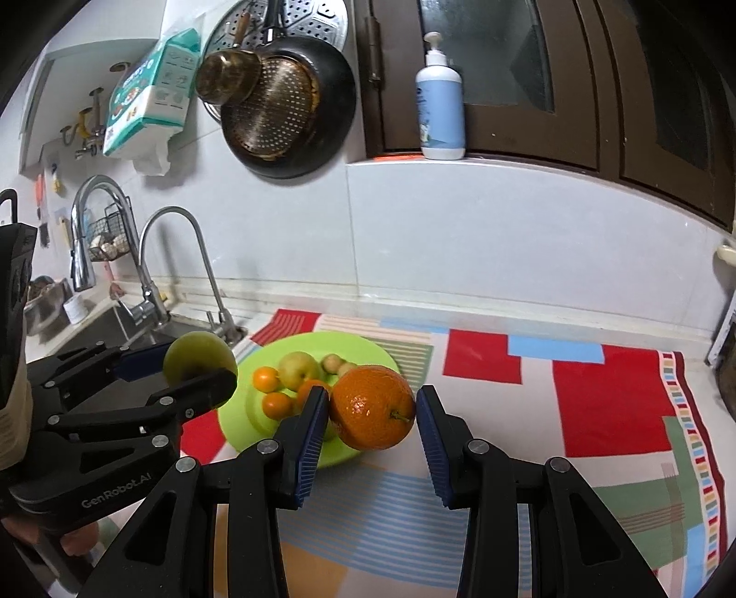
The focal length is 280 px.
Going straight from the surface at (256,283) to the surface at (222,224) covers 135 mm.
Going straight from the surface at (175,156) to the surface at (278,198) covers 293 mm.
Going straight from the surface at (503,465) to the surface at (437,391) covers 267 mm.
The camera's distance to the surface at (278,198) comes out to 404 mm.
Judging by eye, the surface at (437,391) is 322 mm from the camera.
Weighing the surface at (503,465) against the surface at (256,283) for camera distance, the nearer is the surface at (503,465).
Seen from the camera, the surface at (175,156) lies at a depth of 410 mm.
